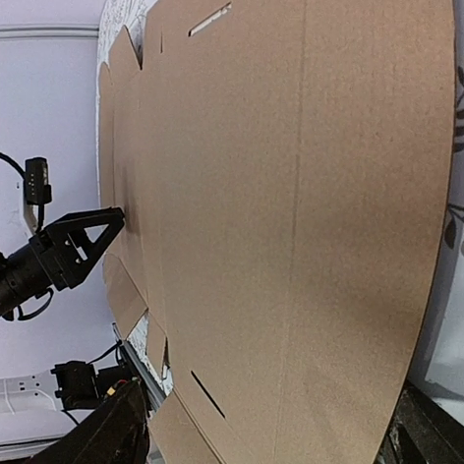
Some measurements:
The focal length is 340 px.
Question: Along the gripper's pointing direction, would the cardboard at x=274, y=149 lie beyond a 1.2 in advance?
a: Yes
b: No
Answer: a

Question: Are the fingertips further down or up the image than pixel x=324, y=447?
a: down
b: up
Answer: b

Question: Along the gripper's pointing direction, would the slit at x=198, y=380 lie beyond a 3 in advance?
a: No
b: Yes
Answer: b

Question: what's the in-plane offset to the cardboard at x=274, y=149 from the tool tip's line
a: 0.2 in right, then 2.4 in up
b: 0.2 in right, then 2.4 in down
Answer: a

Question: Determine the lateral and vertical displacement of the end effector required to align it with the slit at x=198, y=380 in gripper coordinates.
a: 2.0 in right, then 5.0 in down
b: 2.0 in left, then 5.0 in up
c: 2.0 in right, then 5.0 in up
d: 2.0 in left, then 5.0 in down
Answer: d

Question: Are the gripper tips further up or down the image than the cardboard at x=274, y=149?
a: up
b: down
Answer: b

